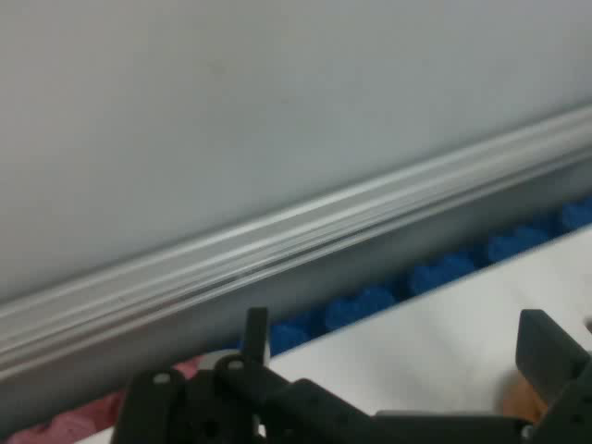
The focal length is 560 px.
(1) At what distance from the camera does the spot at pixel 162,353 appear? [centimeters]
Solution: 70.0 centimeters
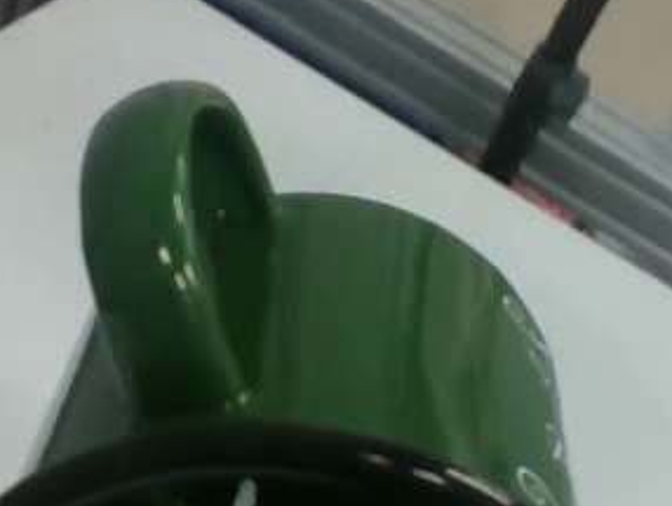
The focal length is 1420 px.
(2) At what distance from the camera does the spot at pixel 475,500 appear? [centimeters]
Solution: 13.9 centimeters
